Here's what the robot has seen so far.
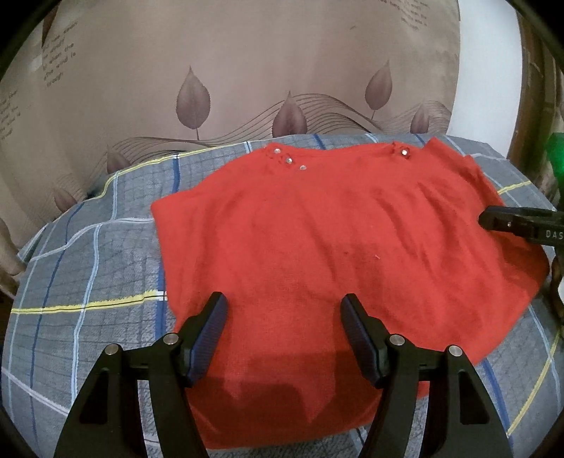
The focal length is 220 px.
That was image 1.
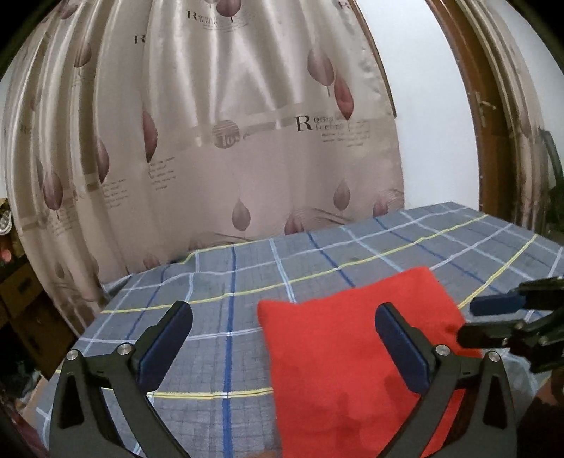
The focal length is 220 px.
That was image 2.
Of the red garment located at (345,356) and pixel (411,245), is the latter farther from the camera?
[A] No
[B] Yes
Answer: B
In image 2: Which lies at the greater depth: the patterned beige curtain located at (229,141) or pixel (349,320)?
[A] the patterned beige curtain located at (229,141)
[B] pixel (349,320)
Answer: A
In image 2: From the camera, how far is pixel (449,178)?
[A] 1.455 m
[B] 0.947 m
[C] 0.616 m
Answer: C
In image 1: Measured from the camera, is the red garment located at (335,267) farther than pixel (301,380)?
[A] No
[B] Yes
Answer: B
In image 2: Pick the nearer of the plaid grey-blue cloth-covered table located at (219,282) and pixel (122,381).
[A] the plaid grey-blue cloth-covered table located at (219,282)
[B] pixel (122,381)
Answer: B
